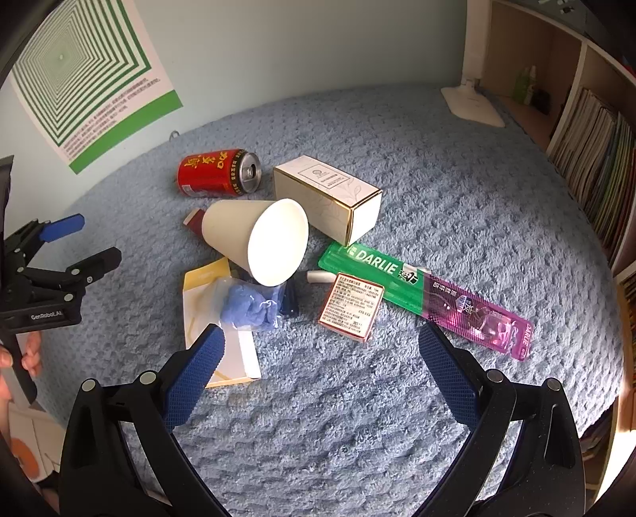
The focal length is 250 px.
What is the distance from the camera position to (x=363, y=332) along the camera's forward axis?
17.5 cm

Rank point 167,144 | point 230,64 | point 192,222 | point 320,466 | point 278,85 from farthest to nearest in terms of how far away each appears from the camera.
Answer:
point 167,144 → point 278,85 → point 230,64 → point 192,222 → point 320,466

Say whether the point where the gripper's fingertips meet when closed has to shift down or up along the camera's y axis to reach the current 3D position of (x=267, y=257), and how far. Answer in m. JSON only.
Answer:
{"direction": "up", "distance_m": 0.037}

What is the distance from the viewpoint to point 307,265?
252mm

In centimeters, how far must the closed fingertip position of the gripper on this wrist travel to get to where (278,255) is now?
8.3

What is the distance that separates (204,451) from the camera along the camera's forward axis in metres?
0.172

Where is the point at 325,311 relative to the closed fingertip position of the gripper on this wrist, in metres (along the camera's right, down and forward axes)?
(0.002, 0.004, 0.057)

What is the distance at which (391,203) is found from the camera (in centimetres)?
27.2

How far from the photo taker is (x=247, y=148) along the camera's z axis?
0.370 meters

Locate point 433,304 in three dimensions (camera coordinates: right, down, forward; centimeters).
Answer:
(10.1, 4.1, 20.0)

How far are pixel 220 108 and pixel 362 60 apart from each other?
32.7cm

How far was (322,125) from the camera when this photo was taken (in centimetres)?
36.6

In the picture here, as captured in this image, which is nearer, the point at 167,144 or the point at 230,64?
the point at 230,64

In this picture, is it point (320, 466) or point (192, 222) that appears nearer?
point (320, 466)

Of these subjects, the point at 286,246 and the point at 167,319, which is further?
the point at 167,319

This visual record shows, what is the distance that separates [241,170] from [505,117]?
0.515 m

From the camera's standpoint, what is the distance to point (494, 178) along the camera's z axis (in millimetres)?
268

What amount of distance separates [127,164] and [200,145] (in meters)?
0.297

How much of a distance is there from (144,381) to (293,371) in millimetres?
161

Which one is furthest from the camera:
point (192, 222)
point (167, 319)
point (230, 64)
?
point (230, 64)

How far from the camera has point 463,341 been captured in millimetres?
192

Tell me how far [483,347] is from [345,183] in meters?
0.210

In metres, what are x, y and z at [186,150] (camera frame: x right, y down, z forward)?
(-0.281, -0.225, 0.416)

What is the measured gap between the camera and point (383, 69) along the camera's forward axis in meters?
0.393

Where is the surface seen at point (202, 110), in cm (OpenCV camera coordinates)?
(-27.1, -33.7, 43.1)

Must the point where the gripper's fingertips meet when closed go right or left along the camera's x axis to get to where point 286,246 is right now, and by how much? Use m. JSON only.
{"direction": "left", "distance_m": 0.029}

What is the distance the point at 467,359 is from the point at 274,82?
54.8 centimetres
